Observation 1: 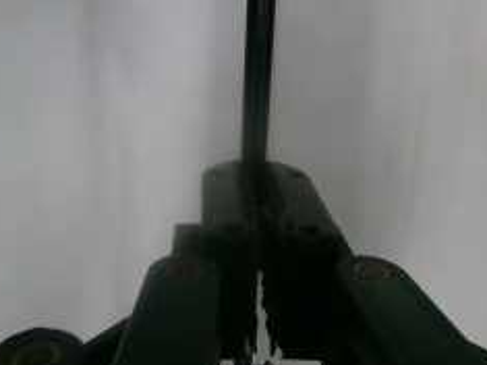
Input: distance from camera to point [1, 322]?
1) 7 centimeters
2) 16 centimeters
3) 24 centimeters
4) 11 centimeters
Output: 2
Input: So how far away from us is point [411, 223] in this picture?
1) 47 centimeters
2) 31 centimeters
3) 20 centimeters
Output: 3
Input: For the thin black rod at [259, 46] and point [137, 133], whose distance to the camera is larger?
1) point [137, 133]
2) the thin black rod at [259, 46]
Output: 1
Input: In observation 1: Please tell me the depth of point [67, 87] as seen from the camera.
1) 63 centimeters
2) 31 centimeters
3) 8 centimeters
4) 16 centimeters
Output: 4
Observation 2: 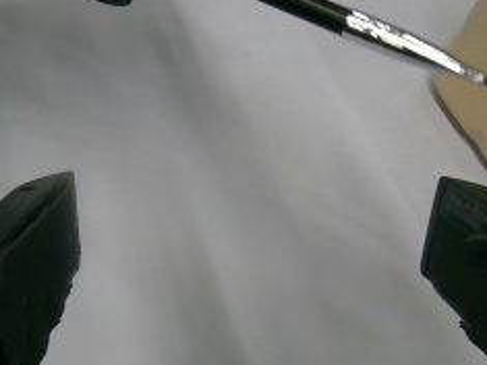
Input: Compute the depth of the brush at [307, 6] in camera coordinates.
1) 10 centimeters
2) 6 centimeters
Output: 1
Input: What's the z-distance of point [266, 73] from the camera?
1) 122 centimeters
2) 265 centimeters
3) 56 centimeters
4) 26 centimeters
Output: 4
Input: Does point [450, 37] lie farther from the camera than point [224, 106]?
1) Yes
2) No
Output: 1
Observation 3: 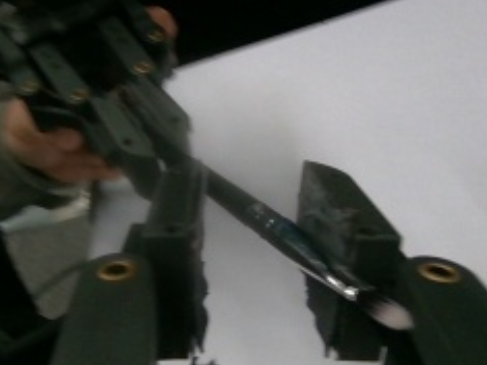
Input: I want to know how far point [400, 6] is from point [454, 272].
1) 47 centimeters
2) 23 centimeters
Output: 1
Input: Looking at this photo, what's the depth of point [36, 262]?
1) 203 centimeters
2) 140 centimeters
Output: 2
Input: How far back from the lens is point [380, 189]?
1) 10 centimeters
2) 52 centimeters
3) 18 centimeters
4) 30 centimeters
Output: 4
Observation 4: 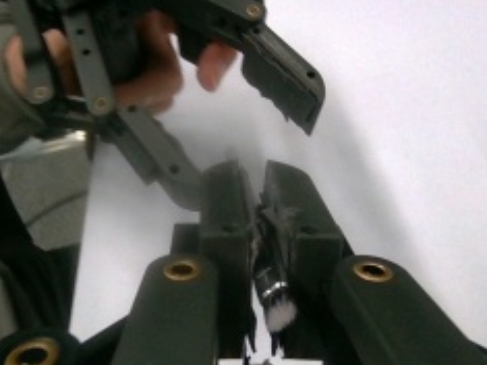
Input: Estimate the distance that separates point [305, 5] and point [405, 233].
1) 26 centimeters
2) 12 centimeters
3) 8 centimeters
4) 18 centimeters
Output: 1
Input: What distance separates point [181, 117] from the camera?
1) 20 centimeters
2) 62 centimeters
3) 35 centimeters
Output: 3
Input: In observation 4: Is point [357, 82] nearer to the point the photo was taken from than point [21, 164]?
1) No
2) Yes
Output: 2
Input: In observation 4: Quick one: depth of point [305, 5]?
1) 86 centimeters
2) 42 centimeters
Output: 2
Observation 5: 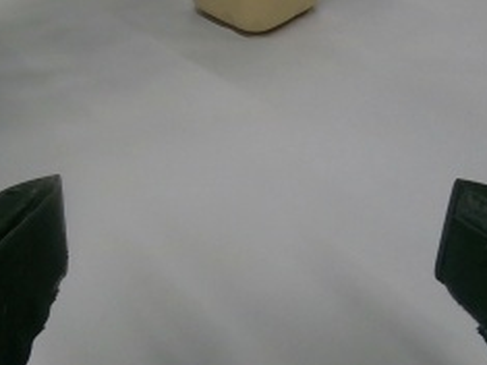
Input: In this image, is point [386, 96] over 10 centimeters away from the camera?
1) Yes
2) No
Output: 1
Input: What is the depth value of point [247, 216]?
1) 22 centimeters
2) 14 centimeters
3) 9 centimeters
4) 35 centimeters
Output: 1
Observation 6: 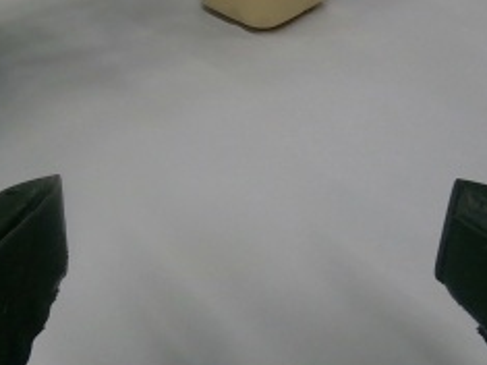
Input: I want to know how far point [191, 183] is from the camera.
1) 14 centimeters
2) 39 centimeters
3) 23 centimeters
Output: 3
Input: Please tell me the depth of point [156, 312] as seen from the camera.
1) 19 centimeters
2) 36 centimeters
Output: 1
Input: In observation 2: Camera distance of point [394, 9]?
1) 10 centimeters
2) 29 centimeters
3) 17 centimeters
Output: 2
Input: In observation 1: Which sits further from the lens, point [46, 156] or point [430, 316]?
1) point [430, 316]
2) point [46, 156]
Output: 2
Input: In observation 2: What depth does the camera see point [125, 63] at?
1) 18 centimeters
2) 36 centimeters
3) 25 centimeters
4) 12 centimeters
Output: 3
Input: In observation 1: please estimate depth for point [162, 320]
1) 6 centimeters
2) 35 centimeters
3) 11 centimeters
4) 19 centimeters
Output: 1
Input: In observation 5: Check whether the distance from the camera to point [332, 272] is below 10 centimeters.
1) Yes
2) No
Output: 2
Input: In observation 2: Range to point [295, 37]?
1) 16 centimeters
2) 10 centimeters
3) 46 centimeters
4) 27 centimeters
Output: 4
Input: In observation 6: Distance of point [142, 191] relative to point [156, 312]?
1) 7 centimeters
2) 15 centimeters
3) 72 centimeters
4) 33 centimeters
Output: 1
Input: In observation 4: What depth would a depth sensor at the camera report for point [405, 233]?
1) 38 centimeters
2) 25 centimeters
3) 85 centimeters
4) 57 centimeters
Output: 2
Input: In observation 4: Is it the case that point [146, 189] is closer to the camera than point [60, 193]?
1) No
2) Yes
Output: 2
